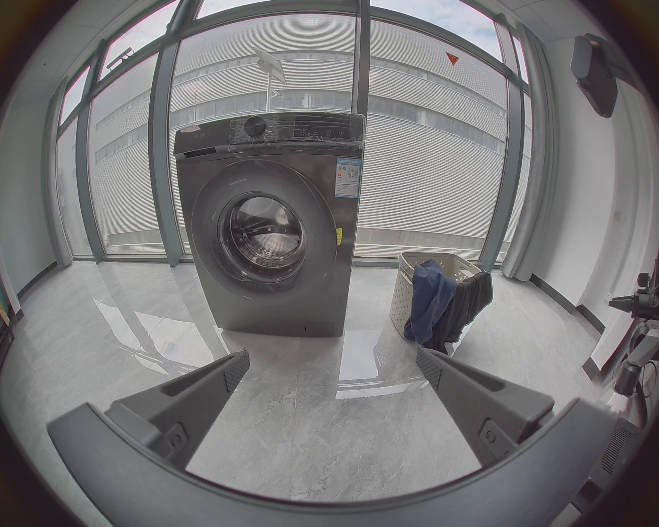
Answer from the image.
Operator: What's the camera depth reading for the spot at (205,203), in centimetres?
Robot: 45.5 cm
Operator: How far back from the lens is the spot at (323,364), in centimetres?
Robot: 65.3 cm
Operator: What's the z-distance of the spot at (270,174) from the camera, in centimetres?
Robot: 42.2 cm
